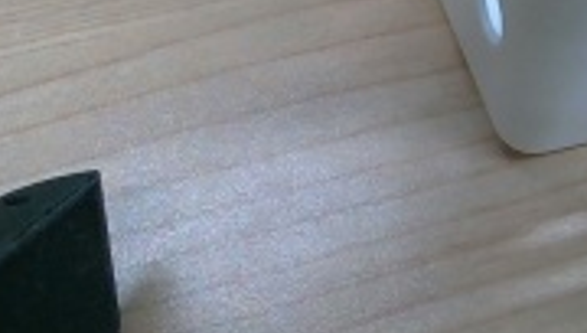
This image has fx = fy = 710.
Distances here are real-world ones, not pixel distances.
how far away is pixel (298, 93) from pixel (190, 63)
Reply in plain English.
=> In the real scene, pixel (190, 63) and pixel (298, 93) are separated by 2.6 cm, point to point.
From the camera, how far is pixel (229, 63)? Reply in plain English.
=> The distance from the camera to pixel (229, 63) is 16.1 cm.
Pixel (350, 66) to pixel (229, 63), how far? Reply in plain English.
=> The segment joining pixel (350, 66) and pixel (229, 63) has a length of 2.7 cm.
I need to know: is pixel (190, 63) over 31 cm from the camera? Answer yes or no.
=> No.
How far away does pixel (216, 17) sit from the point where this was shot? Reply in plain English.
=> Relative to the camera, pixel (216, 17) sits at a depth of 16.7 cm.
